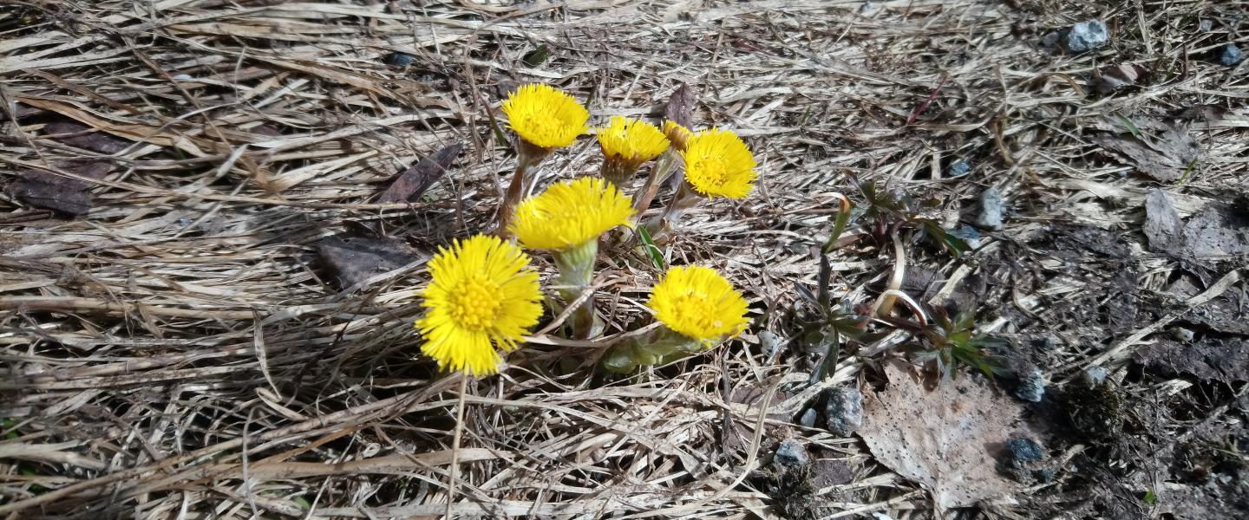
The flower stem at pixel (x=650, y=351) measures 0.007 m across.
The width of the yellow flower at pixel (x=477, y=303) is 0.028 m.
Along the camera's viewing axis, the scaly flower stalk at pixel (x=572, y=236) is 0.167 m out.
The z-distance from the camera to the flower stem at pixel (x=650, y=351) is 0.183 m.
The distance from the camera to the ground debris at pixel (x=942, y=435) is 0.209 m.
